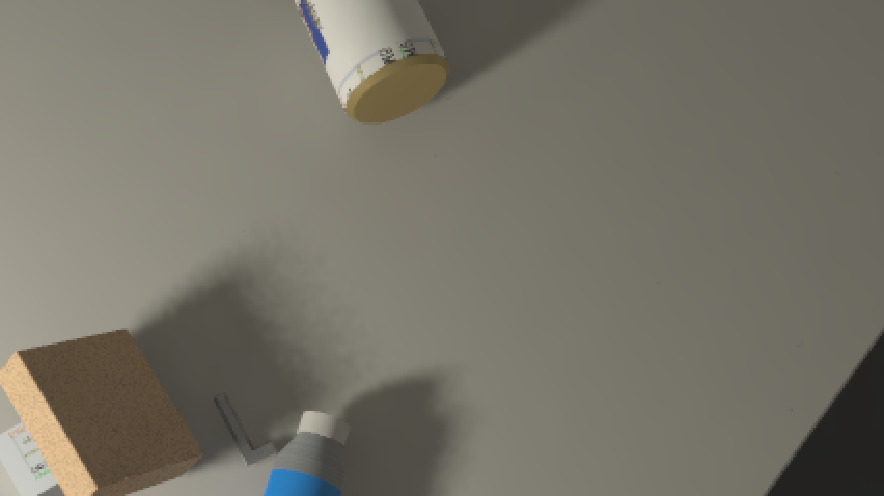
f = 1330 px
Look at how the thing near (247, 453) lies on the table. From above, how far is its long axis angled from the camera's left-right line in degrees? 61
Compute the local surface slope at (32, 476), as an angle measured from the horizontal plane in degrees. 0
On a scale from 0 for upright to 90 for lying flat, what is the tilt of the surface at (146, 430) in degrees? 48
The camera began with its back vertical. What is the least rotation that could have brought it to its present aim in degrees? 67
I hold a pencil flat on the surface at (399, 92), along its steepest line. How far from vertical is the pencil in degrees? 0
